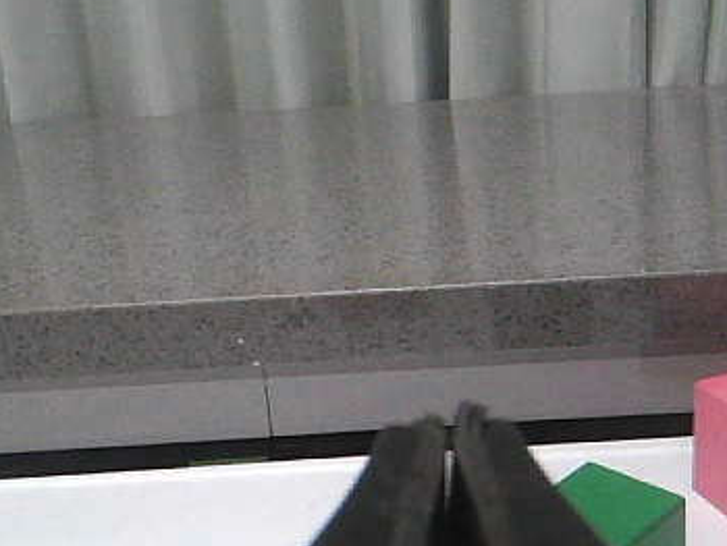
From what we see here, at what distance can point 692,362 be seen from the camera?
537 mm

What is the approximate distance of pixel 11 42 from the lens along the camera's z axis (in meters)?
1.12

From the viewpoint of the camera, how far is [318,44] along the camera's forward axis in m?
1.11

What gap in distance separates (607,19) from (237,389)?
680 millimetres

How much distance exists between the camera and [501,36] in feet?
3.62

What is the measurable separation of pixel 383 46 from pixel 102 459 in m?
0.64

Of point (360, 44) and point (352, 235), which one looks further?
point (360, 44)

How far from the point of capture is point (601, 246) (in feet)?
1.87

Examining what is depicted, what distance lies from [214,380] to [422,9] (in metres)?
0.63

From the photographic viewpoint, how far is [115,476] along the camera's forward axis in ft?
1.90

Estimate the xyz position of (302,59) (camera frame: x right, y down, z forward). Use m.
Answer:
(-0.066, -0.231, 1.104)

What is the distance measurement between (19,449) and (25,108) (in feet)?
2.11

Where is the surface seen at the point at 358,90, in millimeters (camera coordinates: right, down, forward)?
(-6, -204, 1137)

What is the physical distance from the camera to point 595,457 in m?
0.54

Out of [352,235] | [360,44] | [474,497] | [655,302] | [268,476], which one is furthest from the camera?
[360,44]

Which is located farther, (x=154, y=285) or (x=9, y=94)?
(x=9, y=94)

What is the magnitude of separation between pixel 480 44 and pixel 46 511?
71.9 centimetres

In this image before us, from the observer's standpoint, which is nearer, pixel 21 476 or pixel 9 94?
pixel 21 476

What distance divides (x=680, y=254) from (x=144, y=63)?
0.74 m

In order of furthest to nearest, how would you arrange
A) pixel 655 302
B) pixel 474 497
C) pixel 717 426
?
pixel 655 302 > pixel 717 426 > pixel 474 497

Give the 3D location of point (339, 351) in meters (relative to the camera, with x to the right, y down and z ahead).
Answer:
(-0.012, 0.042, 0.545)

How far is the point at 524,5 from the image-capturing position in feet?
3.61

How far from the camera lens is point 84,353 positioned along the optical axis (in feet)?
1.82
